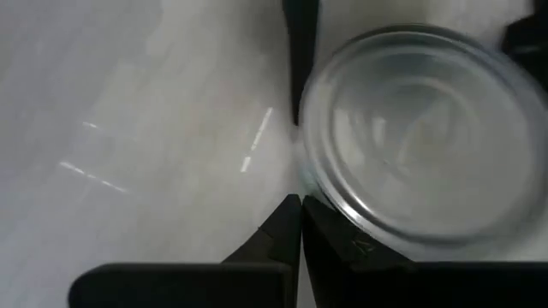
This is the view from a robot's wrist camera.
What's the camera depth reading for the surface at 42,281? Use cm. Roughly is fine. approx. 11 centimeters
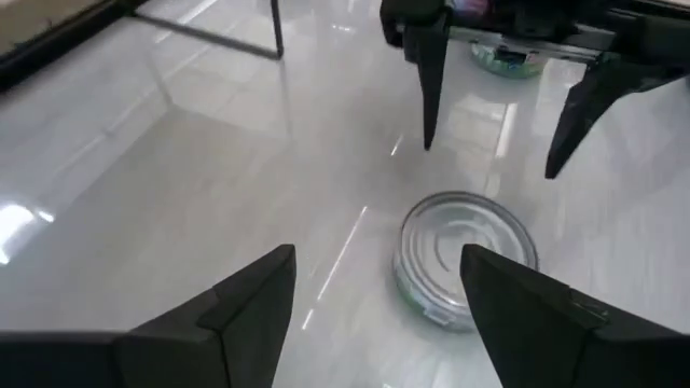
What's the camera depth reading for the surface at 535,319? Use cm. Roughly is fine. approx. 7 centimeters
